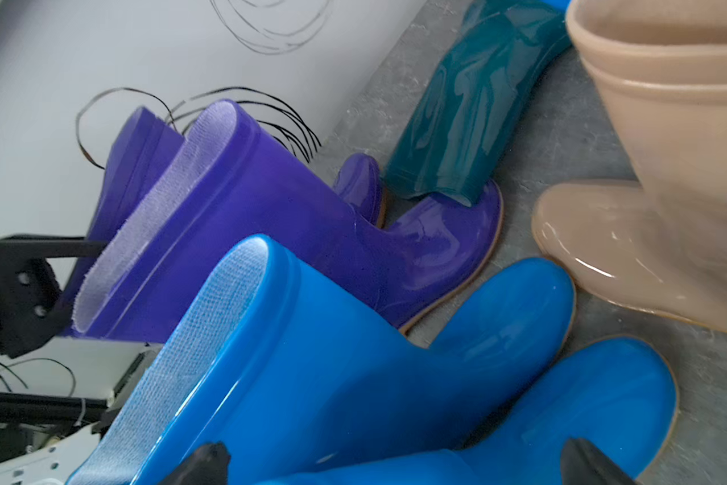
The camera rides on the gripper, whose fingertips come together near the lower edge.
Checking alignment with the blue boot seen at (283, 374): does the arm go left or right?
left
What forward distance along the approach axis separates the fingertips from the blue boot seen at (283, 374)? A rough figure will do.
6 cm
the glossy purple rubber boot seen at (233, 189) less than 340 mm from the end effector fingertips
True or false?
true
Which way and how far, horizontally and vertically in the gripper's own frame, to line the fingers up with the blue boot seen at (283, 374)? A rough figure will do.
5 cm left; 3 cm down
